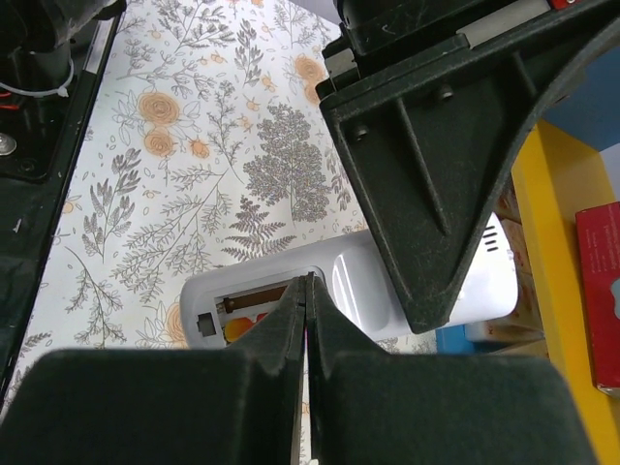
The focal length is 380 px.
[request] How far from the surface at column 18, row 107 is the surface at column 78, row 423? A rough figure will do.
[reply] Close to 379 mm.
[request] I want to know how far the surface at column 382, row 32 is from the camera. A rough figure will do.
[reply] Looks like 118 mm.
[request] Depth comparison between the surface at column 18, row 107 and the surface at column 78, row 423: which is farther?
[reply] It's the surface at column 18, row 107.
[request] I need to know which of the surface at column 7, row 162 and the surface at column 294, row 176 is farther from the camera.
[reply] Farther: the surface at column 294, row 176
